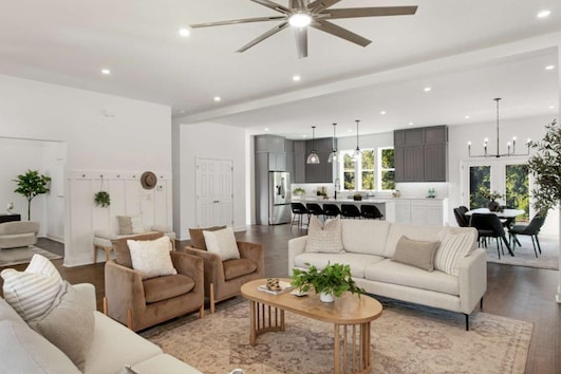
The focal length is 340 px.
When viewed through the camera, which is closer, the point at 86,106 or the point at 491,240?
the point at 86,106

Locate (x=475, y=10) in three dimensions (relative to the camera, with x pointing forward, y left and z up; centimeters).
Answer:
(332, -189, 172)

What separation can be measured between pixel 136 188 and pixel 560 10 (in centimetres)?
685

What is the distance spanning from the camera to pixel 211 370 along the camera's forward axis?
263cm

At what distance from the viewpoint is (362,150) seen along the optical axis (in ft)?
37.7

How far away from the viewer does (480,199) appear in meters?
9.32

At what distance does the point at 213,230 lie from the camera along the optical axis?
4308 mm

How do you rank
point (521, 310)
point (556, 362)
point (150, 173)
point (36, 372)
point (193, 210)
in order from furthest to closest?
point (193, 210) → point (150, 173) → point (521, 310) → point (556, 362) → point (36, 372)

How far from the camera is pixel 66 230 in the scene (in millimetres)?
5882

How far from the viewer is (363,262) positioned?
4080 millimetres

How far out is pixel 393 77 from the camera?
505 centimetres

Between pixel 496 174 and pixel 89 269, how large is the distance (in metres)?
9.73

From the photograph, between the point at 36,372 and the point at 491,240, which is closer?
the point at 36,372

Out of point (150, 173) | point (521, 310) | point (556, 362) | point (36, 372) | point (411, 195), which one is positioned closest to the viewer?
point (36, 372)

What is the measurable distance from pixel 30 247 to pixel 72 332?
613 centimetres

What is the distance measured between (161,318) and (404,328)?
7.78 ft

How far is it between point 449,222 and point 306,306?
8.51 meters

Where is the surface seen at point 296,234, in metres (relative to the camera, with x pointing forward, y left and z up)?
(9.38, -0.43, -1.30)

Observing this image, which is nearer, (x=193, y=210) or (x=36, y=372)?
(x=36, y=372)

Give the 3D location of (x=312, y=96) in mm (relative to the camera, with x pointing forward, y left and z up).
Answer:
(6041, -560, 1601)

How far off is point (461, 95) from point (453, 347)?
16.4 ft

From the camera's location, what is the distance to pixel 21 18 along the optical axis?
344 cm

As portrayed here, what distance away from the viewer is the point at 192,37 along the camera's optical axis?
3898 millimetres
